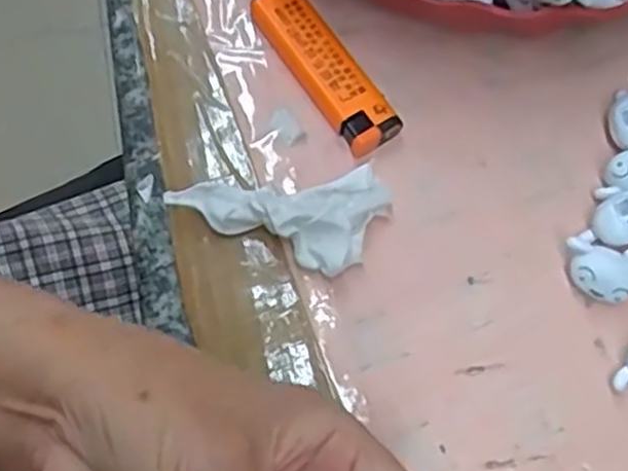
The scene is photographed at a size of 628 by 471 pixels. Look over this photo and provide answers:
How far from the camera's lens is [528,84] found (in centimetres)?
32.8

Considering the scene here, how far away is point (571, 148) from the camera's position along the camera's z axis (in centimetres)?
31.8

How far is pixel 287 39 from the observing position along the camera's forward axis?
318 millimetres

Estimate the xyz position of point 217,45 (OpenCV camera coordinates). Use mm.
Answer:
(-41, -81, 330)

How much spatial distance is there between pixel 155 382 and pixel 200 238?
0.095 metres

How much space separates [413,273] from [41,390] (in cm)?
14.1

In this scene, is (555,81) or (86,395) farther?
(555,81)

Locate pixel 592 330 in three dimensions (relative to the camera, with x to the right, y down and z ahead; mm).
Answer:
(103, 35, 293)

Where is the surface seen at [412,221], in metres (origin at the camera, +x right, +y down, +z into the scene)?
(0.038, -0.005, 0.305)

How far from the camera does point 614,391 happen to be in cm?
28.3

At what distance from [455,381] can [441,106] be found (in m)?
0.113

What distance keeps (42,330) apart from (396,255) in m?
0.132

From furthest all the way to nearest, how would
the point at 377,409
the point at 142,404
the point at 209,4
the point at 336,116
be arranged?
the point at 209,4
the point at 336,116
the point at 377,409
the point at 142,404

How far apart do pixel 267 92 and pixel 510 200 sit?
108 millimetres

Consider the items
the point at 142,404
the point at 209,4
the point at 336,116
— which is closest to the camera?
the point at 142,404

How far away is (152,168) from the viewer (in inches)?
12.48

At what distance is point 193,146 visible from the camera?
313mm

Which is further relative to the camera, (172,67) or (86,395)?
(172,67)

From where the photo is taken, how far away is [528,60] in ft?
1.089

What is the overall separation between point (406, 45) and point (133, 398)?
19.7 cm

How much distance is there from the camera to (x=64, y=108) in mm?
1344

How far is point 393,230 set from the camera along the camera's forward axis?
302 mm
